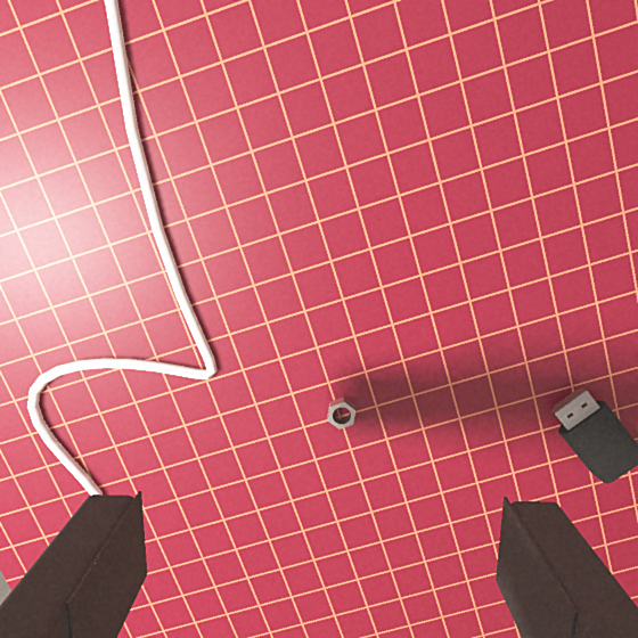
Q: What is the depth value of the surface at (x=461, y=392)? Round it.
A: 19 cm.
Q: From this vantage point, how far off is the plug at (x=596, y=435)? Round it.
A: 19 cm.
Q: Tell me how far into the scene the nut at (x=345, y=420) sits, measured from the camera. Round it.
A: 19 cm.
